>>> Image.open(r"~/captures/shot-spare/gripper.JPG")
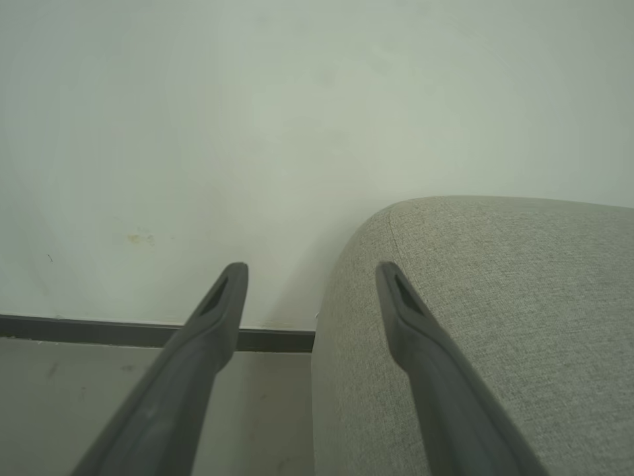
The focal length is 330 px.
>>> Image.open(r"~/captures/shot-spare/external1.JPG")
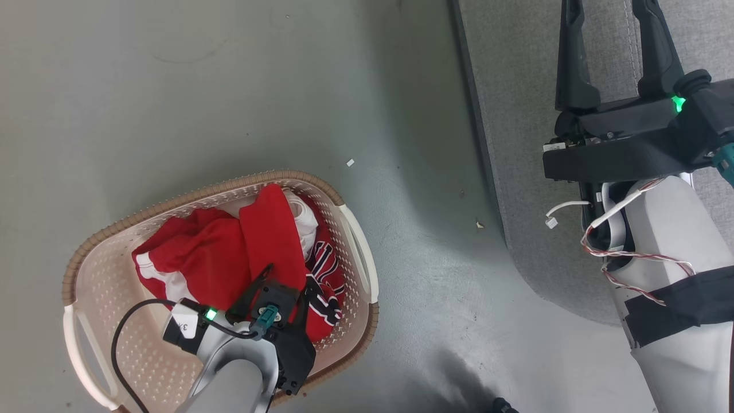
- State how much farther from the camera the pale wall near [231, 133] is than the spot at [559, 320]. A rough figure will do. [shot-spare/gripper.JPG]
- From the viewpoint, the pale wall near [231, 133] is farther than the spot at [559, 320] by approximately 183 millimetres.
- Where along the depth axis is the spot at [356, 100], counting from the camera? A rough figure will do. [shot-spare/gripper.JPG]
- From where the picture was taken, the spot at [356, 100] is about 316 millimetres away.
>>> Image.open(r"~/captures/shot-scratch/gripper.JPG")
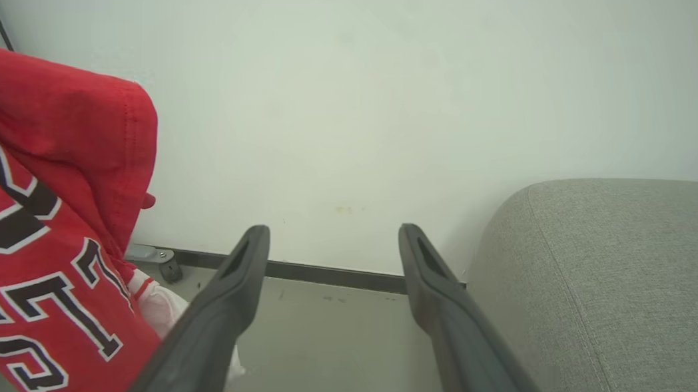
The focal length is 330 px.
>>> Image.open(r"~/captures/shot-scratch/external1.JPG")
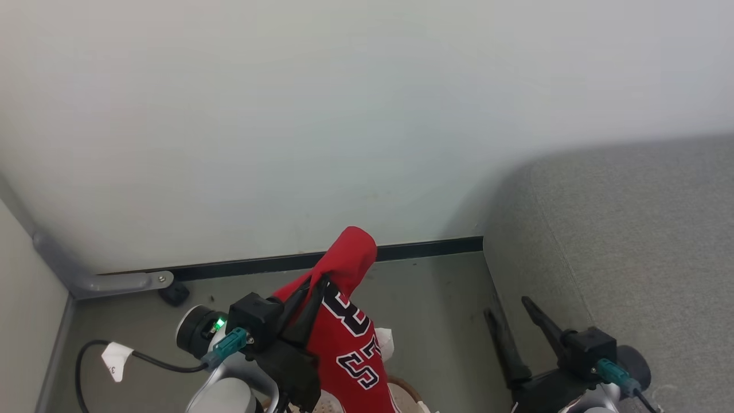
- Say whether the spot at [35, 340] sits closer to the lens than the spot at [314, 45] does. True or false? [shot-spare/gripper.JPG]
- False.
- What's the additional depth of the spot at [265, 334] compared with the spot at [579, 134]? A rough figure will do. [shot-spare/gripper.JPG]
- The front-to-back separation from the spot at [579, 134] back to the spot at [265, 334] is 174 millimetres.
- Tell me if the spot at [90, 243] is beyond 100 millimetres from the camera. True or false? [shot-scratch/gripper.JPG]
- True.
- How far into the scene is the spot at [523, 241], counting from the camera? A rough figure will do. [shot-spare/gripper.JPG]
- In camera coordinates, the spot at [523, 241] has a depth of 212 millimetres.
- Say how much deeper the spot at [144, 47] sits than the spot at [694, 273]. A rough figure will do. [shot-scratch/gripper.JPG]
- The spot at [144, 47] is farther from the camera than the spot at [694, 273] by 309 millimetres.
